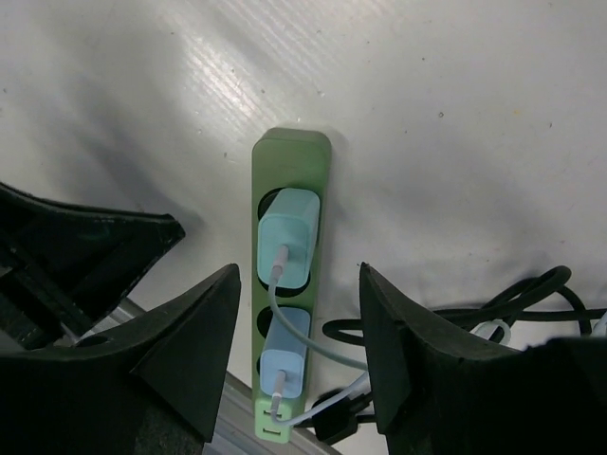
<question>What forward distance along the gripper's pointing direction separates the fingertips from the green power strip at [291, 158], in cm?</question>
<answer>Roughly 9.0 centimetres.</answer>
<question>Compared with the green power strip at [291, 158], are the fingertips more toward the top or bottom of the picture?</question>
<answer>Bottom.</answer>
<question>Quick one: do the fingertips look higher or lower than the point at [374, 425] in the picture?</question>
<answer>Higher.</answer>
